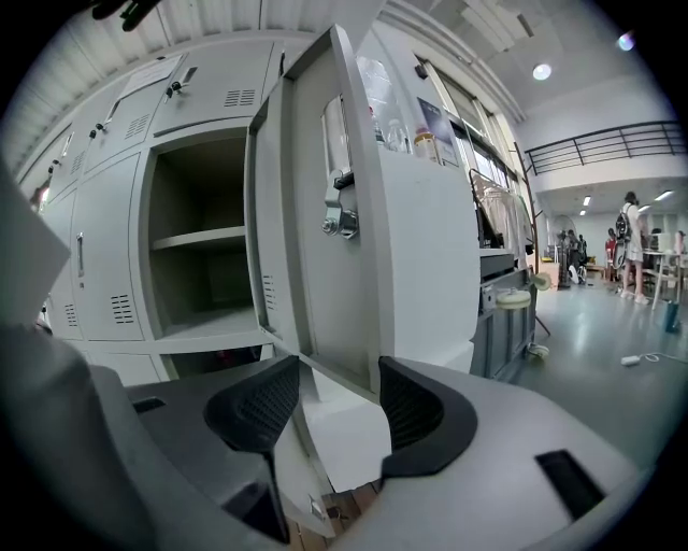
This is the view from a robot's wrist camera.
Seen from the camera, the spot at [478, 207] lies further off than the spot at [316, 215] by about 96.7 centimeters.
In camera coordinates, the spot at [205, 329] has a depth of 28.4 centimeters.
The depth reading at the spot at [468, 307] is 39.2 centimeters.
